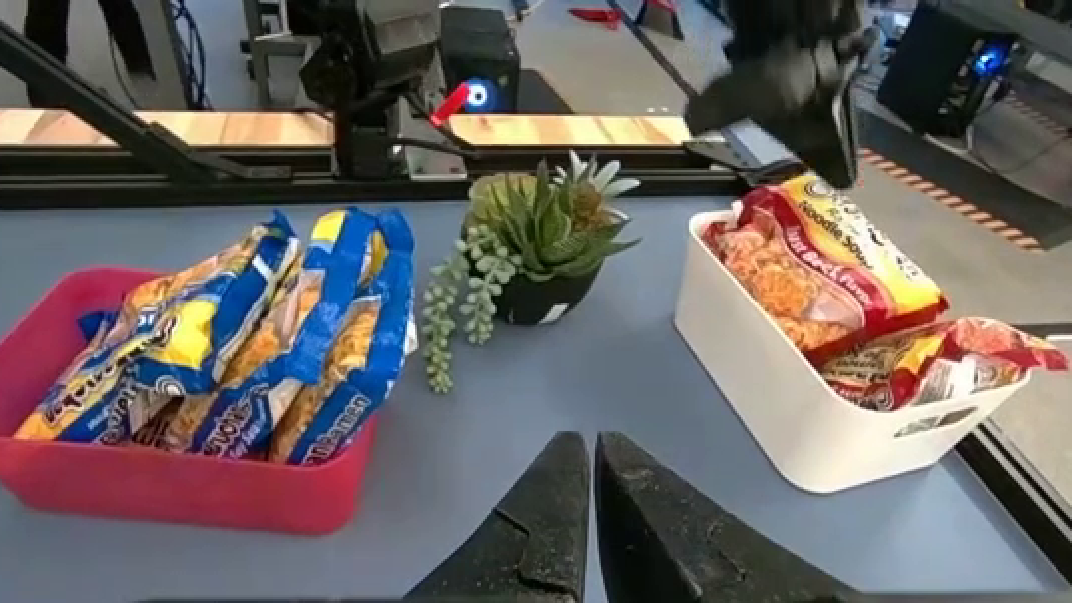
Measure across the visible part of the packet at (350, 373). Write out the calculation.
True size ≈ 11.4 cm
Endpoints: (307, 464), (412, 247)
Size in pixels = √((412 - 307)² + (464 - 247)²) = 241 px
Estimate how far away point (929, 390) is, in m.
0.335
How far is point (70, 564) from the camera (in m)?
0.306
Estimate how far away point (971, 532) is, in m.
0.381
